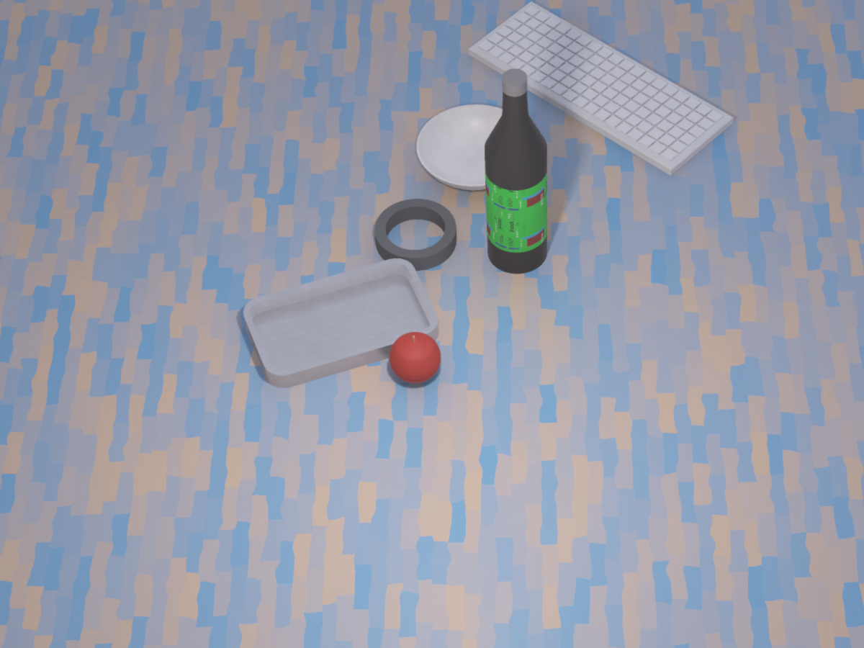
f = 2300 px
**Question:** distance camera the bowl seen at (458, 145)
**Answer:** About 3.05 m.

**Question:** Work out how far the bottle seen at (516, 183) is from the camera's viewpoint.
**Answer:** About 2.78 m.

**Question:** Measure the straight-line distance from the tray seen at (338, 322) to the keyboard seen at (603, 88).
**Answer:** About 0.52 m.

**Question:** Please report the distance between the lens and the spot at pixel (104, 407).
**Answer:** About 2.78 m.

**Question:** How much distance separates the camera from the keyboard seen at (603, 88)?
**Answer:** About 3.09 m.

